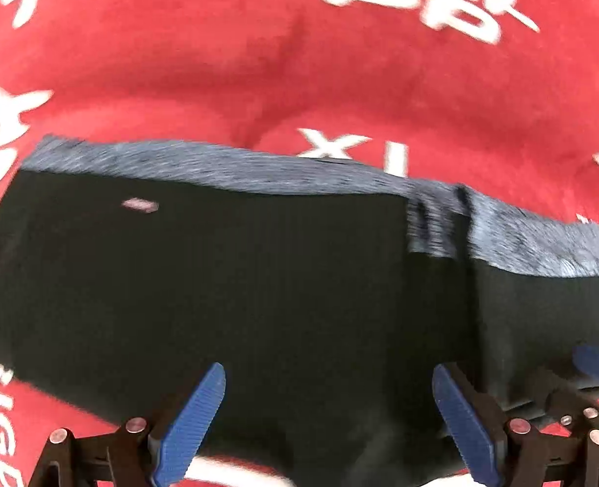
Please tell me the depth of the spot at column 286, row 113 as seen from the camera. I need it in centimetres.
Somewhere near 26.7 centimetres.
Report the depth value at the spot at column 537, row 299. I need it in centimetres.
Roughly 15.4 centimetres from the viewpoint.
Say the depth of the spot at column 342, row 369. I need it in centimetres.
Somewhere near 15.6 centimetres.
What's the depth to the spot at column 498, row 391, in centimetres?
About 12.6 centimetres.
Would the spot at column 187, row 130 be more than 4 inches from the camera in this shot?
Yes
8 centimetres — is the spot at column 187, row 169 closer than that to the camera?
No
